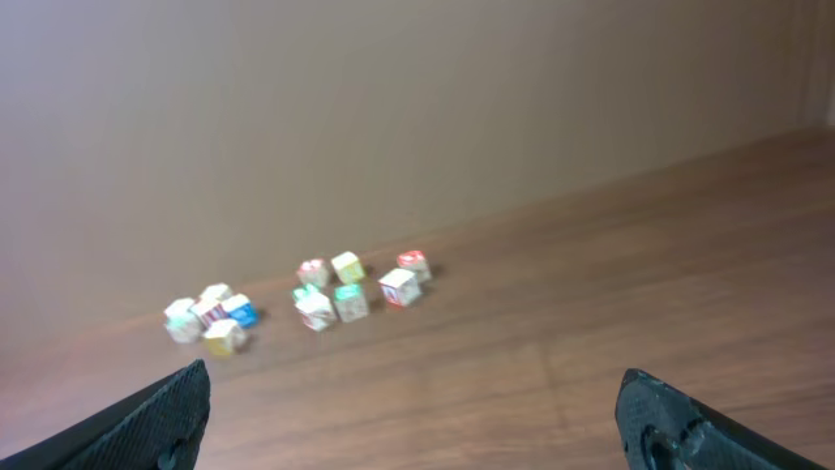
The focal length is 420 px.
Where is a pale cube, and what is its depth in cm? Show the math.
Position in the image: (398, 282)
Edge pixels: (392, 270), (409, 304)
Apparent size = sqrt((409 - 392)^2 + (304 - 270)^2) = 38 px
Physical size ≈ 4.3 cm
Distance = focal length * physical size / apparent size = 420 * 4.3 / 38 = 47.5 cm
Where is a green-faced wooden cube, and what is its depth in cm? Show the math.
Position in the image: (349, 299)
Edge pixels: (345, 286), (356, 318)
Apparent size = sqrt((356 - 345)^2 + (318 - 286)^2) = 34 px
Physical size ≈ 3.9 cm
Distance = focal length * physical size / apparent size = 420 * 3.9 / 34 = 48.2 cm
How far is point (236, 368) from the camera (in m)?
0.468
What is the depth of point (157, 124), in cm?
57.0
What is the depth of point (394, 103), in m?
0.563
